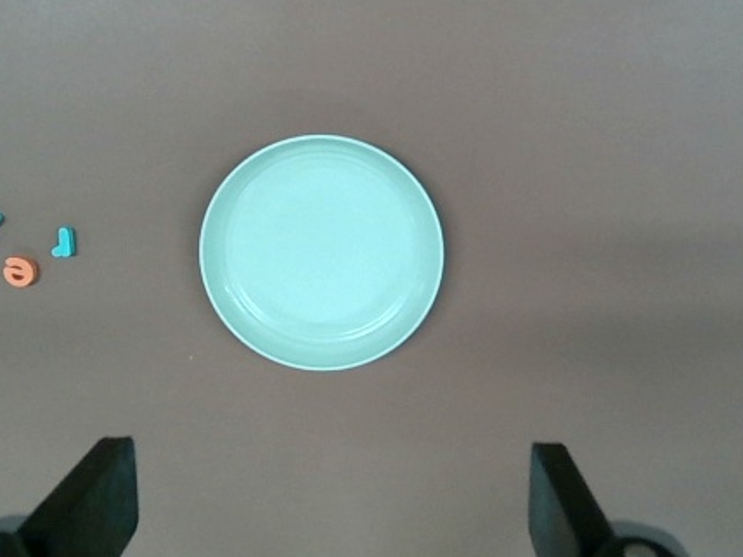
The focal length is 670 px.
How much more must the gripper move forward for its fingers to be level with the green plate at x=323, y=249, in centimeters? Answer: 40.5
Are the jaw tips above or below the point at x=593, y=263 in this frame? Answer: below
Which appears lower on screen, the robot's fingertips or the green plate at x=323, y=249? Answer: the robot's fingertips
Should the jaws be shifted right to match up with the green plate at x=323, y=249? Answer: no
